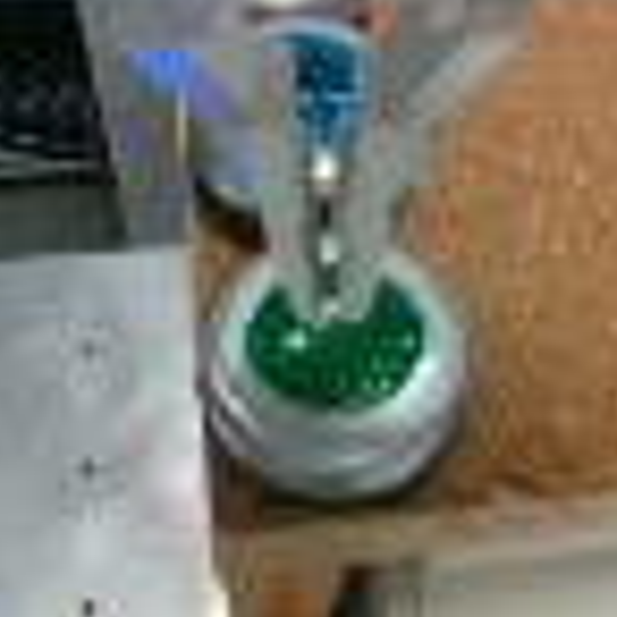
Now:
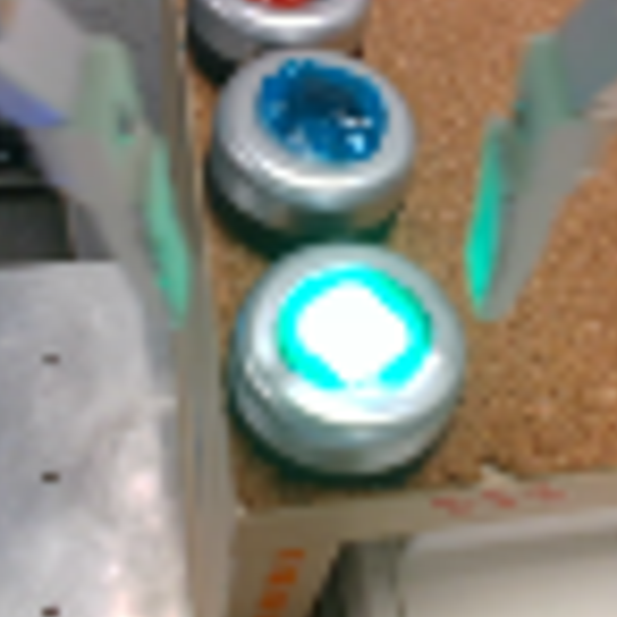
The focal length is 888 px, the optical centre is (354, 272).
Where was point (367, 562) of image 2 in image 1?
[384, 578]
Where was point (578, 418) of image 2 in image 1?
[608, 427]
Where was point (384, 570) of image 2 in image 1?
[403, 587]
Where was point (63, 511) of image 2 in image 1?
[101, 505]
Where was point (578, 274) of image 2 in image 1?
[611, 263]
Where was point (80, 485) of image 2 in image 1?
[118, 479]
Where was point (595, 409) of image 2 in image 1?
out of view
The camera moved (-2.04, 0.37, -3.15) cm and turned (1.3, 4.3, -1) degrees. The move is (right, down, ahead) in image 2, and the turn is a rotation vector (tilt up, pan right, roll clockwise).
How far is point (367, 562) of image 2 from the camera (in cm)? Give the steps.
Match in image 1: (384, 578)
Lens distortion: small
Corrected for the turn = (384, 578) rotated by (-1.3, -4.3, 1) degrees = (312, 601)
Shift in x = 312 - 367 = -55 px
Pixels from centre = 312 - 354 = -42 px
Depth = (focal length * move right - pixels from centre * move ahead) / shift = (888 * (-2.04) - (-42) * (-3.15)) / (-55) = (-1811.52 - 132.3) / (-55) = -1943.82 / (-55) = 35.3 cm
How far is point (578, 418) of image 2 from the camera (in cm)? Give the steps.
Match in image 1: (608, 427)
Lens distortion: small
Corrected for the turn = (608, 427) rotated by (-1.3, -4.3, 1) degrees = (535, 449)
Shift in x = 535 - 578 = -43 px
Pixels from centre = 535 - 354 = 181 px
Depth = (focal length * move right - pixels from centre * move ahead) / shift = (888 * (-2.04) - 181 * (-3.15)) / (-43) = (-1811.52 - (-570.15)) / (-43) = -1241.37 / (-43) = 28.9 cm
